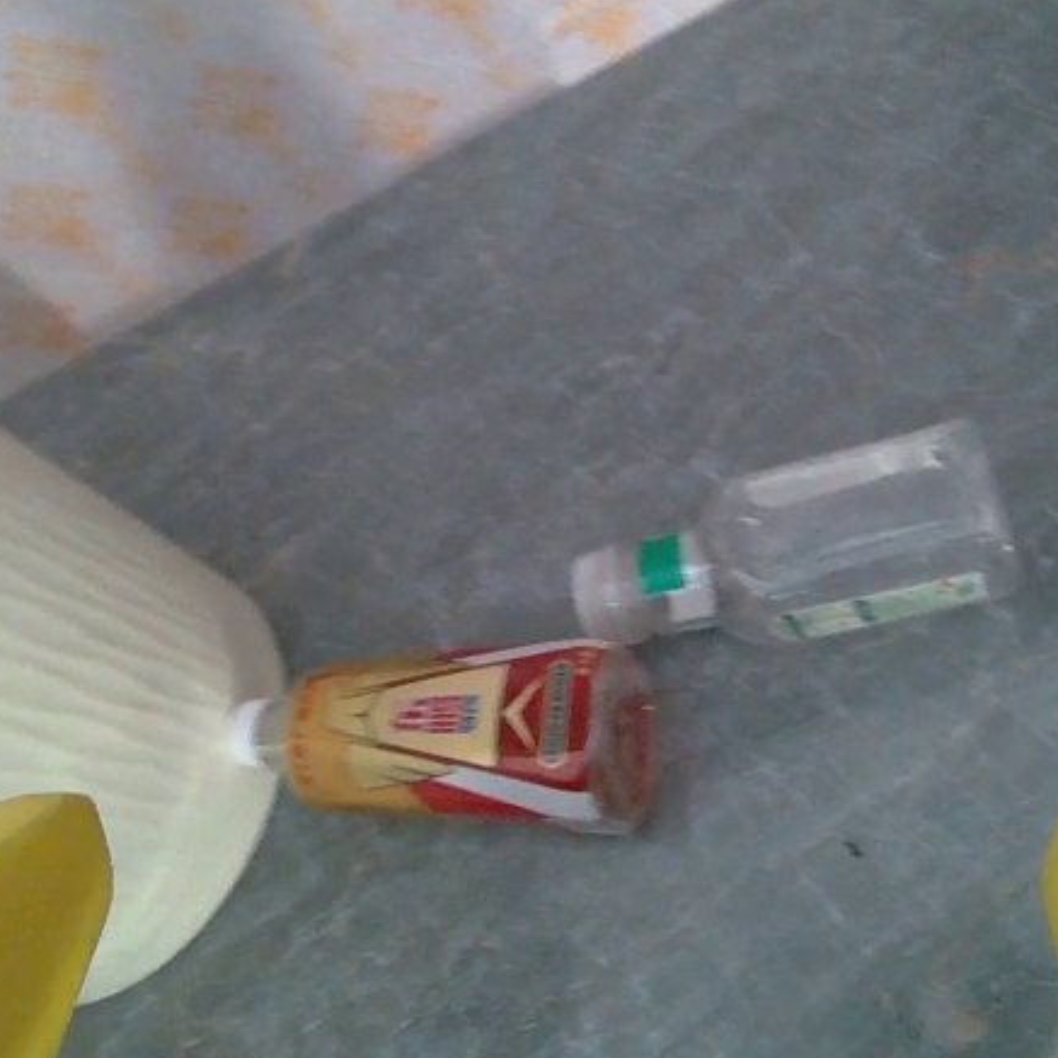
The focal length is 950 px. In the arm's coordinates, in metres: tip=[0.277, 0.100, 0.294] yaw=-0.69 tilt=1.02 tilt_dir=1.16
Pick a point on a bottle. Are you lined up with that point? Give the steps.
Bottle: pixel (884, 531)
Where the gripper would land if lowered vertically: (919, 959)
Offset right in the picture ≈ 0.017 m, after correcting for the viewing angle (in raw pixels, the point is left of the landing spot)
Offset up in the picture ≈ 0.133 m
Picture right, in the arm's axes = (cos(yaw), sin(yaw)) = (cos(-0.69), sin(-0.69)) = (0.771, -0.637)
Picture up, in the arm's axes = (-sin(yaw), cos(yaw)) = (0.637, 0.771)
Move = offset right × picture right + offset up × picture up = 0.017 × (0.771, -0.637) + 0.133 × (0.637, 0.771) = (0.098, 0.092) m
Target = tip + move = (0.277, 0.100) + (0.098, 0.092) = (0.375, 0.192) m
Length of the move = √(0.098² + 0.092²) = 0.134 m
Lined up (within 0.02 m)? 0.134 ≥ 0.02, so no
